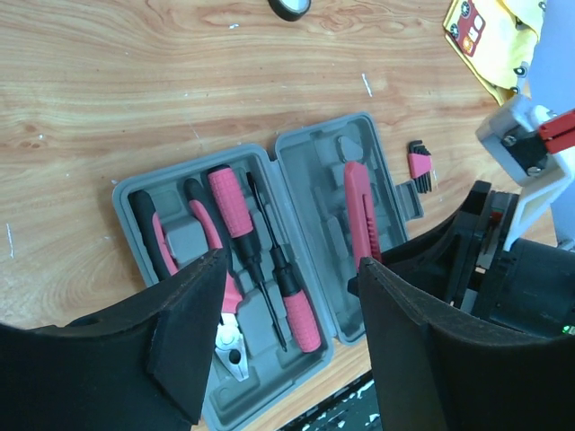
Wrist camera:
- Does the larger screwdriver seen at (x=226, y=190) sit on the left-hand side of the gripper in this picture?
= yep
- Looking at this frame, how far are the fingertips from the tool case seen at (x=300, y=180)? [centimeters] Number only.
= 18.4
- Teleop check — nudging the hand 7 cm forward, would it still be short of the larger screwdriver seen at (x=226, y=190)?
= yep
